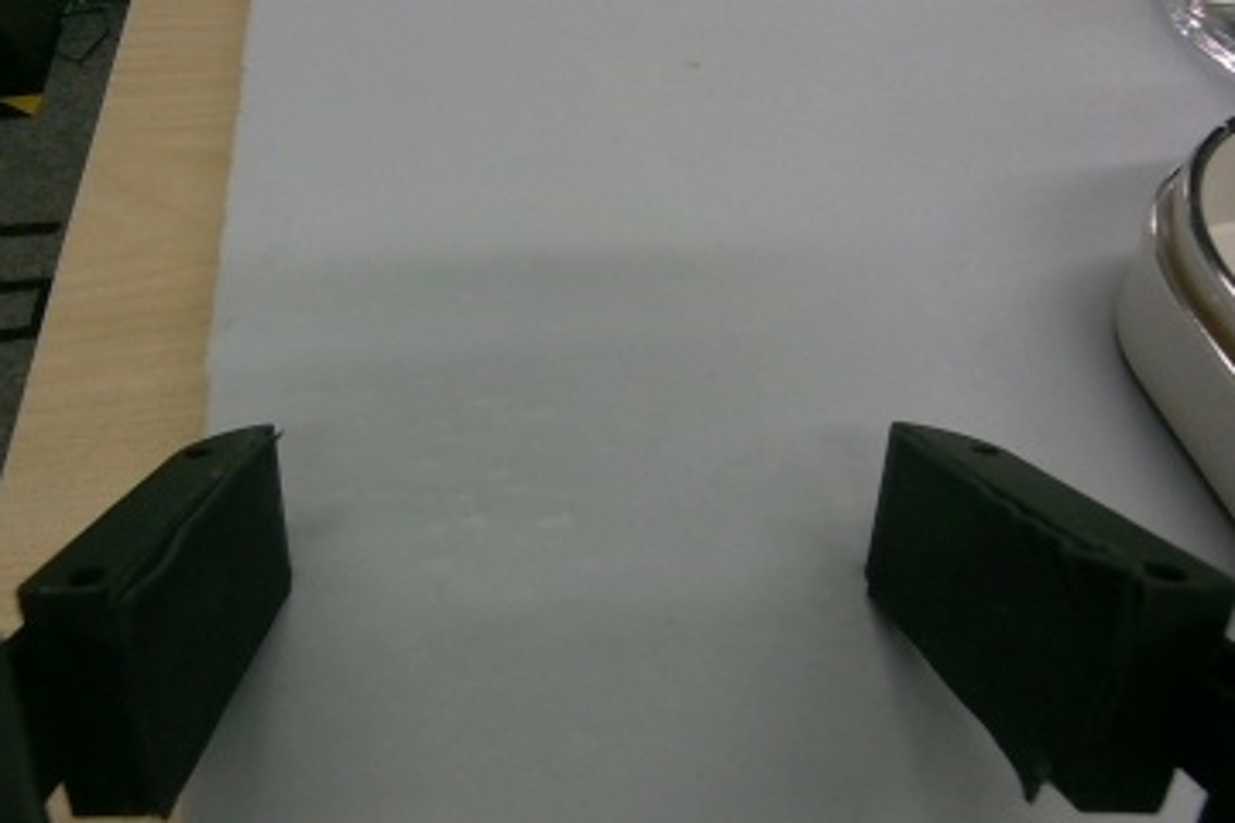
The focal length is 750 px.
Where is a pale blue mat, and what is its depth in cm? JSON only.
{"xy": [619, 258], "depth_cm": 13.0}
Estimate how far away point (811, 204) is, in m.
0.136
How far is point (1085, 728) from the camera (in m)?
0.061
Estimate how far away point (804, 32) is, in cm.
16.1
